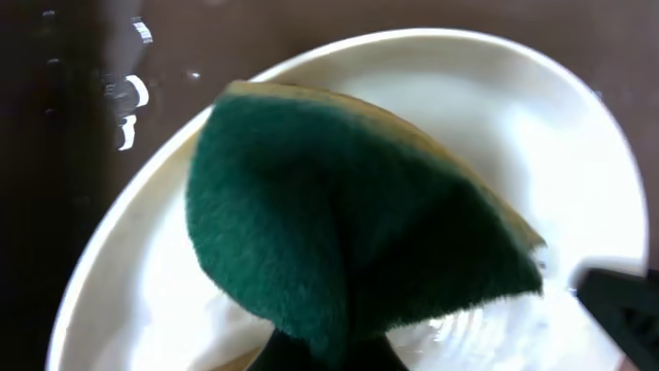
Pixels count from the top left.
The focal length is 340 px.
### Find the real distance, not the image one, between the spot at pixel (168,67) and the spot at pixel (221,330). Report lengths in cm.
roughly 7.5 centimetres

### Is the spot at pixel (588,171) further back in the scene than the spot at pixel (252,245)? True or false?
true

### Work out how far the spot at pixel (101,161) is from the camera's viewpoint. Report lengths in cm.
roughly 8.3 centimetres

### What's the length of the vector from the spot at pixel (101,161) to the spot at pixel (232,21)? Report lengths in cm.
roughly 4.8 centimetres

